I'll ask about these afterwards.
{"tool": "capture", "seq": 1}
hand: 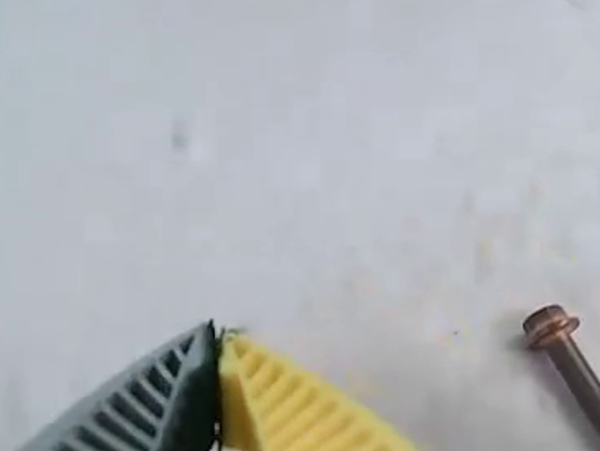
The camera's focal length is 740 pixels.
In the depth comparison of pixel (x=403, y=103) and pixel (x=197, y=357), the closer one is pixel (x=197, y=357).
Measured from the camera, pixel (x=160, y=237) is 28.5 cm away.
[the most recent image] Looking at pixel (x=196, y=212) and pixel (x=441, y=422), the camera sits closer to pixel (x=441, y=422).
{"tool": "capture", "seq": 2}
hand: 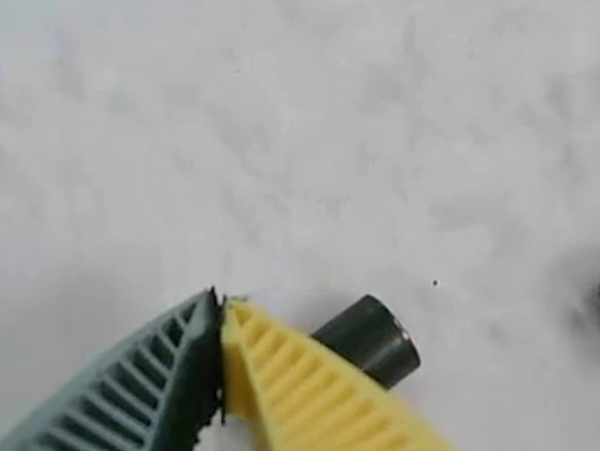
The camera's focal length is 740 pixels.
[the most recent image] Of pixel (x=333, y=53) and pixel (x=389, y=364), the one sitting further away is pixel (x=333, y=53).
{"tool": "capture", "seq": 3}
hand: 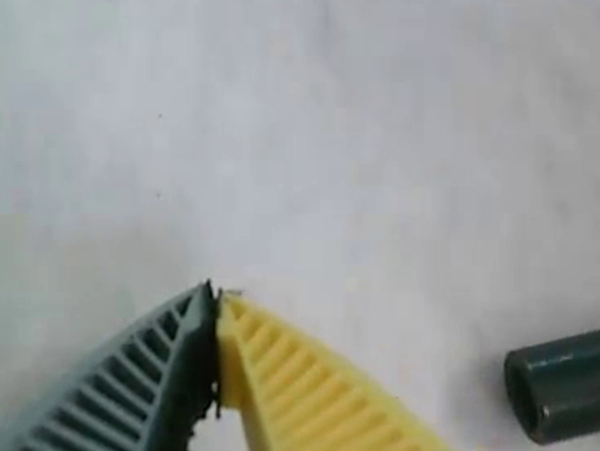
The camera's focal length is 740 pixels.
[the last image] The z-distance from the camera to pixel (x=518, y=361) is 14.3 cm.
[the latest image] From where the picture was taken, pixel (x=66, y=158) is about 16.0 cm away.
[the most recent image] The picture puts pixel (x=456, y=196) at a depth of 15.6 cm.
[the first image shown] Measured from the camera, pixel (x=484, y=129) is 30.8 cm away.
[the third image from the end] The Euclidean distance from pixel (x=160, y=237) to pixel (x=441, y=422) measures 12.3 cm.
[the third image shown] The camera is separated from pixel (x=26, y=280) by 15.5 cm.
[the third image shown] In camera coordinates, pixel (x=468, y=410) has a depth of 14.8 cm.
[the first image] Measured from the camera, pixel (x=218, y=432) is 12.4 cm away.
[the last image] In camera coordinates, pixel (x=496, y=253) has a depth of 15.3 cm.
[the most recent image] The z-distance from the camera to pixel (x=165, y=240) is 15.6 cm.
